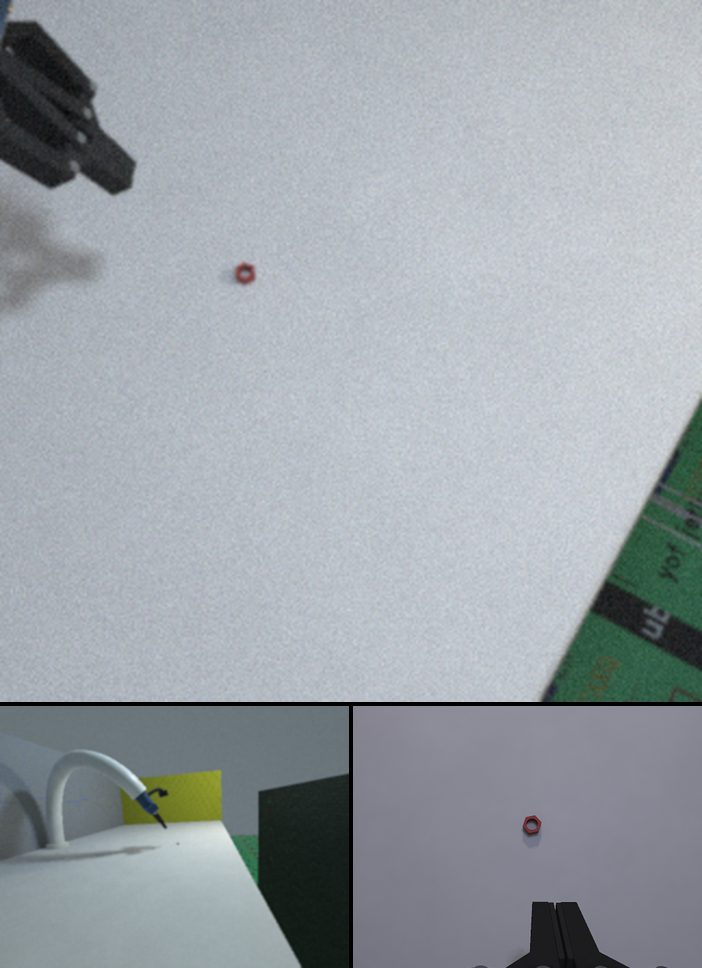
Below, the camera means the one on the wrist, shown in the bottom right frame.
Q1. Estimate depth: the nut at (532, 818).
A1. about 7.6 inches

Q2. Has the spot at pixel (358, 928) got more than 18 inches of space between it and the camera? (Y/N)
A2. N

Q3. How far is the nut at (532, 818) located from the spot at pixel (358, 928)?
A3. about 4.5 inches

Q4. Work out how far the spot at pixel (538, 756) is from the camera's viewpoint.
A4. about 8.0 inches

Q5. please estimate depth for the spot at pixel (388, 882)
A5. about 7.5 inches

Q6. how far is the spot at pixel (441, 720) from the spot at pixel (388, 882) in real life
A6. about 4.2 inches

Q7. The spot at pixel (449, 832) to the spot at pixel (538, 756), how far?
A7. about 2.8 inches

